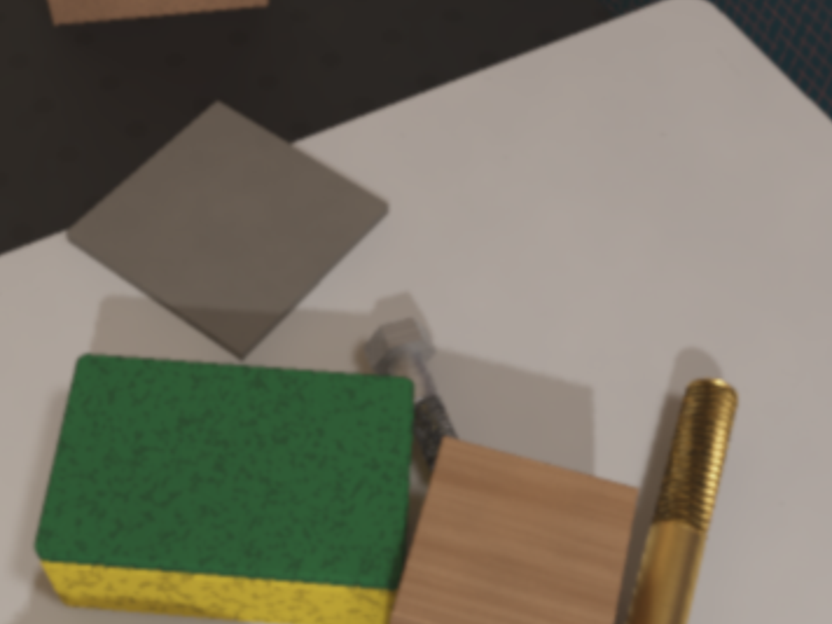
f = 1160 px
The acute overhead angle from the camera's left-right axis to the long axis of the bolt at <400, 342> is 70 degrees.
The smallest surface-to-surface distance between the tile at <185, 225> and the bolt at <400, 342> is 3.0 cm.
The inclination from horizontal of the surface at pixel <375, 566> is 1 degree.
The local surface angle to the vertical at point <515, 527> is 90 degrees.
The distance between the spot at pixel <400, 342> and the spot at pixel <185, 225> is 9.1 cm.
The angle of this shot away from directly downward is 35 degrees.
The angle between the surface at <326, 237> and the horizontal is 0 degrees.
